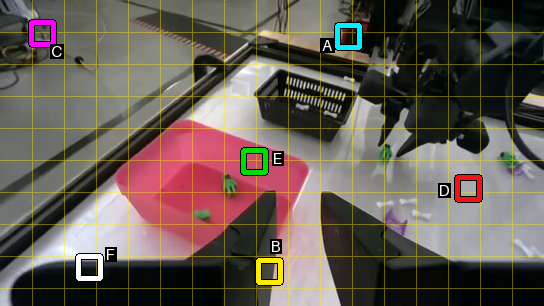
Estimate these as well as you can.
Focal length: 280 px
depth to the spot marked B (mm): 81
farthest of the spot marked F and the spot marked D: spot marked D
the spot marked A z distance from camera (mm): 2424
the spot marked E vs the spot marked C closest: spot marked E
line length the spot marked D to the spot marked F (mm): 494
